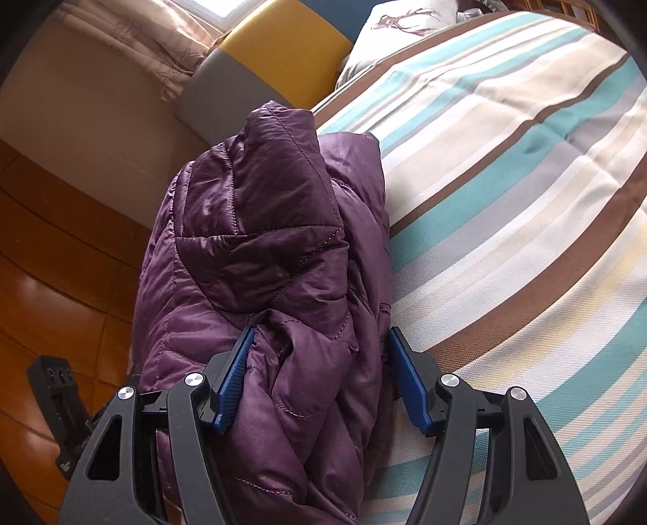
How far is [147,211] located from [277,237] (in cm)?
185.4

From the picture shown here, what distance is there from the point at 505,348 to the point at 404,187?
4.66 inches

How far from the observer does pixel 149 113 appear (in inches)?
36.19

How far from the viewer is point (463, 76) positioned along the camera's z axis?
0.506 ft

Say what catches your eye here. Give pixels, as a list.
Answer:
- pillow [404, 28]

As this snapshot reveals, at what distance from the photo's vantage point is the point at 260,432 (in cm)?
6.9

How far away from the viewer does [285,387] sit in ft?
0.27

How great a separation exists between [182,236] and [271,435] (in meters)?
0.11

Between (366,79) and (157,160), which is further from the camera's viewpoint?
(157,160)

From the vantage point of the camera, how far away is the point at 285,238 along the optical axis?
0.10m

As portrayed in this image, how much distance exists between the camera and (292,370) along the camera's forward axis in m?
0.09

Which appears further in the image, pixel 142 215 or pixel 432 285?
pixel 142 215

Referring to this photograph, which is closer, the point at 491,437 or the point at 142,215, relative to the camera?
the point at 491,437

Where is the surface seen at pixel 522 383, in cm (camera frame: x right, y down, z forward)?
(8.4, 5.1, 7.0)

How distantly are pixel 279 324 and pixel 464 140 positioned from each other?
0.16 m

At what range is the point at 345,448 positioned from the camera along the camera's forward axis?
0.264 ft

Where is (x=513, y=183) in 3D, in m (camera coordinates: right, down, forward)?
(0.105, -0.045, 0.103)

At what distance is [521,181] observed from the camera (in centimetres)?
9.9
